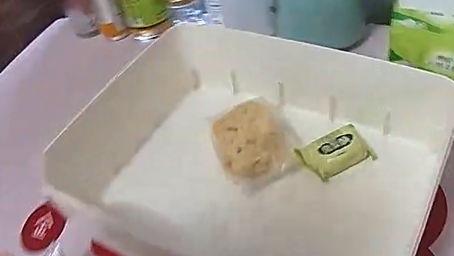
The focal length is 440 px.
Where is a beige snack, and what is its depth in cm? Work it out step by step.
Position in the image: (251, 146)
Edges: (218, 157), (280, 126)
Size in the image = √((280 − 218)² + (157 − 126)²) = 69 px
Physical size ≈ 6.6 cm
Depth = focal length × physical size / size in the image = 440 × 6.6 / 69 = 42.1 cm
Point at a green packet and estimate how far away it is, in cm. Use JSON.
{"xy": [452, 45], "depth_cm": 44.9}
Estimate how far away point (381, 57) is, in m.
0.526
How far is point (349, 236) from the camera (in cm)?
37.3
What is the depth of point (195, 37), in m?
0.457
